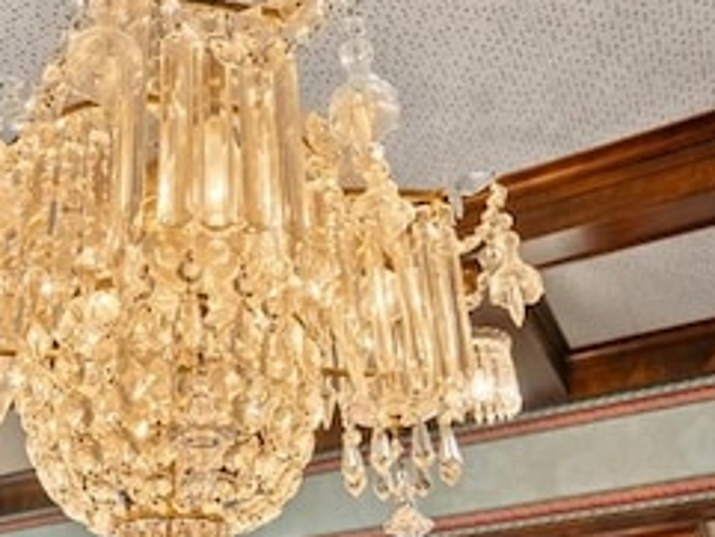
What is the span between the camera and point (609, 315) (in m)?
2.84

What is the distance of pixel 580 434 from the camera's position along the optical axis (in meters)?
2.99

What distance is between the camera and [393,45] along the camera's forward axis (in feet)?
5.30

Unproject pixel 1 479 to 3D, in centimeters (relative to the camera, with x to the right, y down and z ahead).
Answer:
(-166, 98, 385)

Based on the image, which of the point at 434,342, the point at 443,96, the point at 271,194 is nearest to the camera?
the point at 271,194

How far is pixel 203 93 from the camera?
1008 mm

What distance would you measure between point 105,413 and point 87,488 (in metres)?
0.13

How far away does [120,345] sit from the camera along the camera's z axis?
102 cm

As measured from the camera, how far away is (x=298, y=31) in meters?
1.15

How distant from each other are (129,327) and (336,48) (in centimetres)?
76

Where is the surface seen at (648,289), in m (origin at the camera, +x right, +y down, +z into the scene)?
(0.82, 0.07, 2.70)

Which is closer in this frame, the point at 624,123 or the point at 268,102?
the point at 268,102

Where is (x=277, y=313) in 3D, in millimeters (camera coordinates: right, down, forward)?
(-104, 56, 1079)

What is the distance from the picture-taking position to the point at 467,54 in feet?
5.44

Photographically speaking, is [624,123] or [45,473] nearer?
[45,473]

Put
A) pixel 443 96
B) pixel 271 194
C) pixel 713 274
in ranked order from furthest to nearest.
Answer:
pixel 713 274 → pixel 443 96 → pixel 271 194

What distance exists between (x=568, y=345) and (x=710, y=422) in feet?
1.56

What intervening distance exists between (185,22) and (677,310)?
7.24 feet

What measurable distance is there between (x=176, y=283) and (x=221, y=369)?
0.12 meters

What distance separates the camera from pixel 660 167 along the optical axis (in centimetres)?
196

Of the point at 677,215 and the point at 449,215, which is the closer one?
the point at 449,215

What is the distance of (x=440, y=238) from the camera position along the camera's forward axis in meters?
1.28

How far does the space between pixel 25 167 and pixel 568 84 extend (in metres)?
1.06
